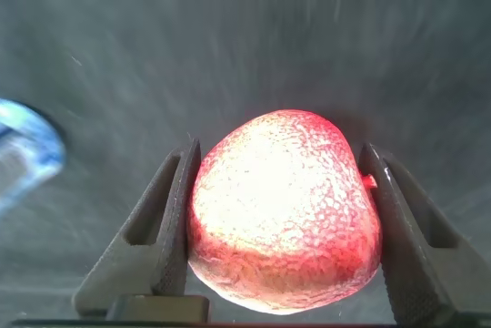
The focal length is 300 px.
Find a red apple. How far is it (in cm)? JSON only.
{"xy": [284, 229], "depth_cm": 7.9}
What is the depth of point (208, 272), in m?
0.087
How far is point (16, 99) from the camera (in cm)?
16.1
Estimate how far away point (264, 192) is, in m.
0.084
